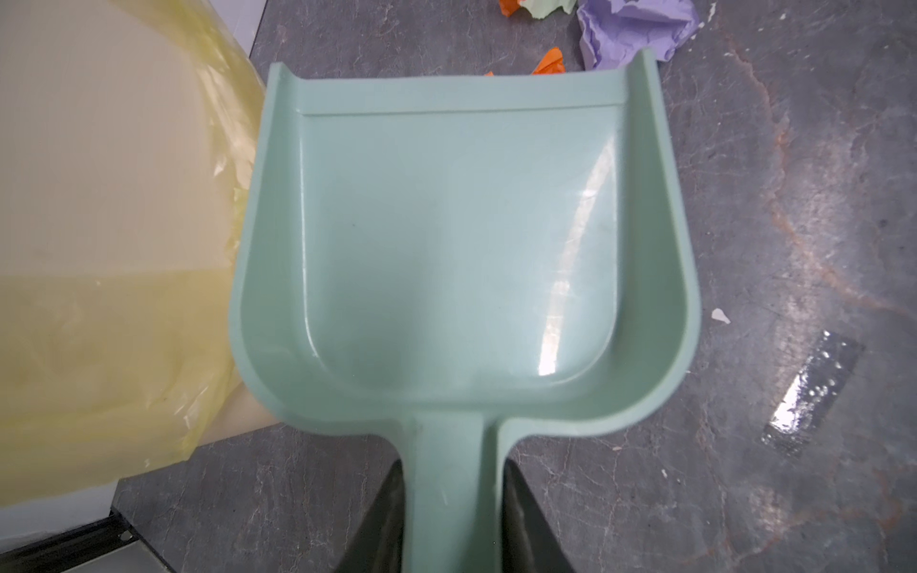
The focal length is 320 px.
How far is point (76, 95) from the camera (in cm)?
9.1
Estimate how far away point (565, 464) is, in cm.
22.1
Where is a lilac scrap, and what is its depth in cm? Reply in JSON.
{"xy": [625, 26], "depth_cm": 25.2}
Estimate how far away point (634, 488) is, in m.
0.204
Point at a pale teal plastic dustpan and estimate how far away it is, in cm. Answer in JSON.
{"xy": [466, 305], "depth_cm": 11.9}
